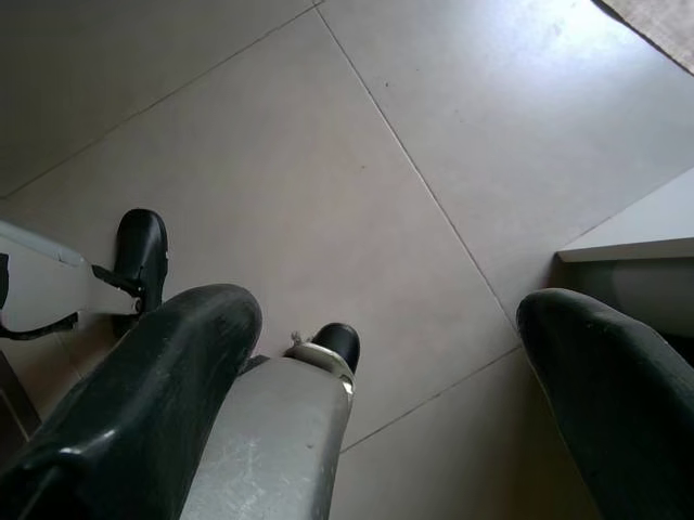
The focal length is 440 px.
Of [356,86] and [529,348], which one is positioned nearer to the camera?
[529,348]

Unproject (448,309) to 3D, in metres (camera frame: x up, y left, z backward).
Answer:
(-0.075, -0.142, -0.625)

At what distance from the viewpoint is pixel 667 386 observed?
0.199 feet

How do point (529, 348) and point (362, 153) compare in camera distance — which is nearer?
point (529, 348)

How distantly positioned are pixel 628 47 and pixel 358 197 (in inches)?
17.54

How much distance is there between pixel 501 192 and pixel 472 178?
0.152 feet

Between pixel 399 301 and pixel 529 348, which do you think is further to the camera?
pixel 399 301

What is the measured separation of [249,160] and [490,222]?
0.361m

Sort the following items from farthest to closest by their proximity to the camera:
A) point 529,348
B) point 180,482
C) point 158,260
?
point 158,260 → point 529,348 → point 180,482

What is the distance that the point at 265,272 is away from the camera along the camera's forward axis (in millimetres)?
634

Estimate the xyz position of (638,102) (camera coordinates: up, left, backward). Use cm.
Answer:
(22.2, -41.4, -62.3)

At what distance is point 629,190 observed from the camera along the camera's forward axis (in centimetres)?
61.9

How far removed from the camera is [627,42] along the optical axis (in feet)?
2.057

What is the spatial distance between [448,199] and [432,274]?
0.110 meters

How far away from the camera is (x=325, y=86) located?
641 mm

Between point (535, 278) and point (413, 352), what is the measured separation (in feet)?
0.665

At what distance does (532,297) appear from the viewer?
0.099 metres

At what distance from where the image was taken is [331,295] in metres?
0.630

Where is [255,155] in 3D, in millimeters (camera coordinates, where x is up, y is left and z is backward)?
(149, 138, -640)

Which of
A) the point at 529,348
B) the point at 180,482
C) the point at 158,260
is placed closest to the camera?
the point at 180,482

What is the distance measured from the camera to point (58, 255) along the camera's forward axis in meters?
0.360

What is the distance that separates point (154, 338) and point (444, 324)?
0.588 meters

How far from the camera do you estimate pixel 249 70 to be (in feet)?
2.117
